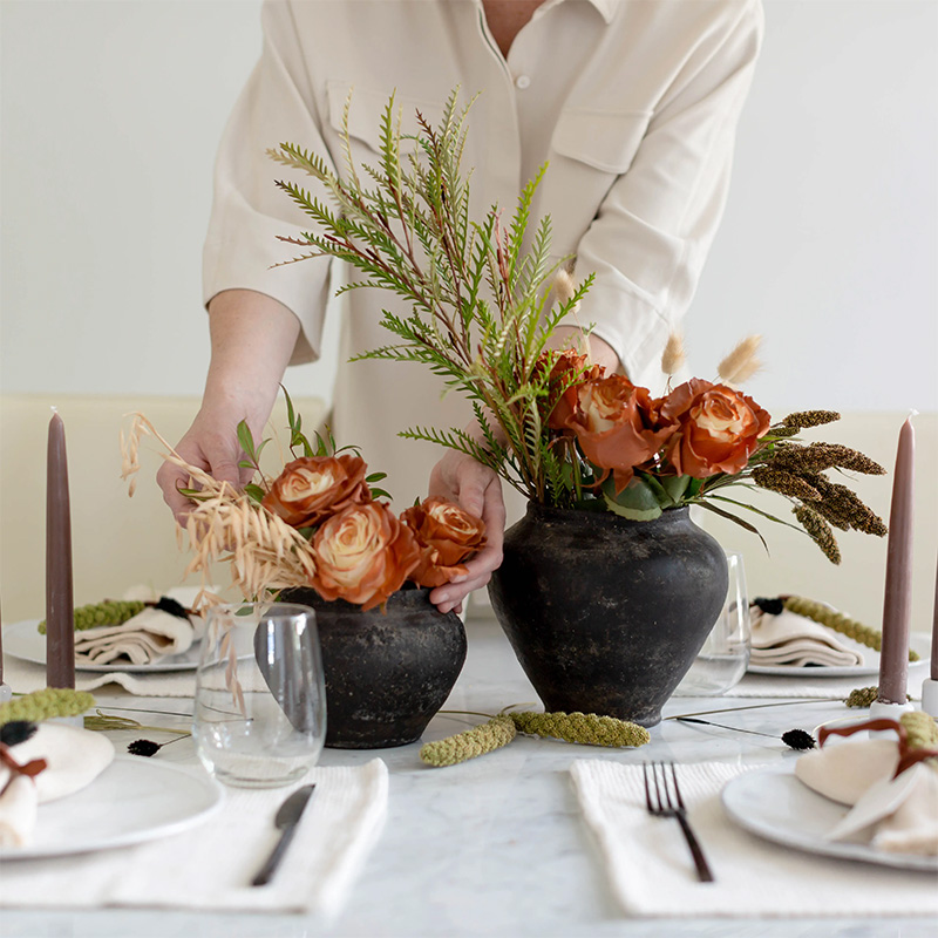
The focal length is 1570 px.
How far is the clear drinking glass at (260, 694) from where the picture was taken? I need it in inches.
approximately 43.3 in
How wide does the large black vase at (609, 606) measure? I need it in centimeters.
approximately 18.3 cm
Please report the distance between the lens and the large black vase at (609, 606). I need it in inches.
approximately 49.8 in
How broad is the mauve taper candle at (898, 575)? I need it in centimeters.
approximately 1.8 cm
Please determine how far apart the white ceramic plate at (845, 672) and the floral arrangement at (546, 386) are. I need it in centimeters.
approximately 48.0 cm
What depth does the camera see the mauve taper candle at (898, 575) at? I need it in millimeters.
approximately 1231 mm
